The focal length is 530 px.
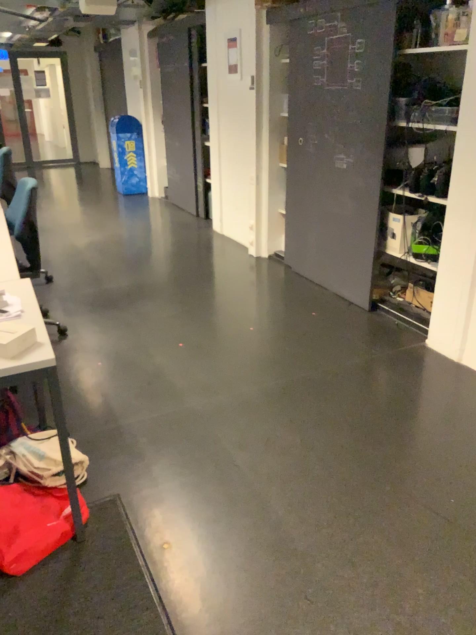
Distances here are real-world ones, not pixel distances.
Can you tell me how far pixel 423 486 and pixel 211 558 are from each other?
0.88 m

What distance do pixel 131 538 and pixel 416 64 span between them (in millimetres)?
3293

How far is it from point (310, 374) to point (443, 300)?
88cm

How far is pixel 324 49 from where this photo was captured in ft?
11.7

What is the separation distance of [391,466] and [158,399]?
3.84 ft

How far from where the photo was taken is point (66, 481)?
205 centimetres

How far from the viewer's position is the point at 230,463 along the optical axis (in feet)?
7.31

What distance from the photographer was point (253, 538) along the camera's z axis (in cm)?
185

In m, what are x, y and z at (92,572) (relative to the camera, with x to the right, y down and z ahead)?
(-0.47, 0.85, 1.73)

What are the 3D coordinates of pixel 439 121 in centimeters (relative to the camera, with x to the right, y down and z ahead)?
(115, -108, 304)

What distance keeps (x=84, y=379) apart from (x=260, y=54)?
3011mm

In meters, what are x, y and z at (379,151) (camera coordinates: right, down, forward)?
(0.88, -0.99, 3.30)

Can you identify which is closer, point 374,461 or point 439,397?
point 374,461

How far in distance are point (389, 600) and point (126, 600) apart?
81 cm

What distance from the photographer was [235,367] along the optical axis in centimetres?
301

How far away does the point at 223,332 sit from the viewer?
11.2 feet

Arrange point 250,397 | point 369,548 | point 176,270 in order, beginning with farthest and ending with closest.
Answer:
point 176,270 → point 250,397 → point 369,548

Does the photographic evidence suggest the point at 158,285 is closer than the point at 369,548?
No

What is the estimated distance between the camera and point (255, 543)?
183 centimetres

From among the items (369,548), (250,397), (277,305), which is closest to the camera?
(369,548)

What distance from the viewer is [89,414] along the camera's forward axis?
102 inches

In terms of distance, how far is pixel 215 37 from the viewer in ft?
15.0

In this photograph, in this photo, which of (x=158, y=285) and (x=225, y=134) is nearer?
(x=158, y=285)
